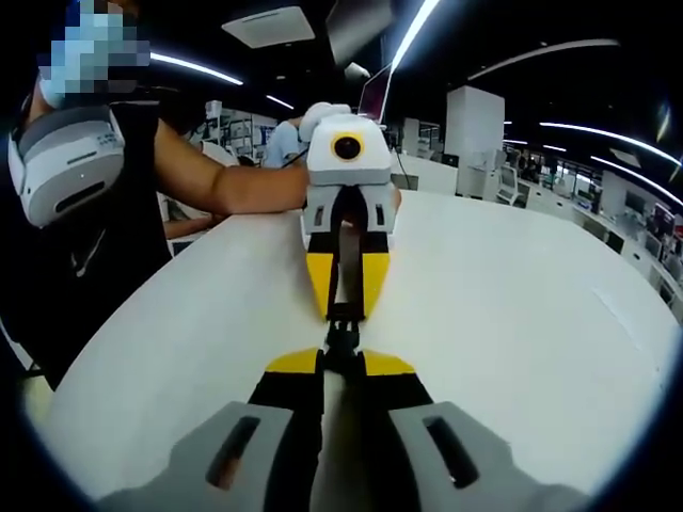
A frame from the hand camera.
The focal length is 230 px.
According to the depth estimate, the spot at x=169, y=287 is 17.7 cm from the camera.
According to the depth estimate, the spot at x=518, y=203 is 242.9 cm from the camera.
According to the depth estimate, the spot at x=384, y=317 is 16.0 cm from the camera.
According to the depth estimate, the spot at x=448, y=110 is 396.6 cm from the camera.
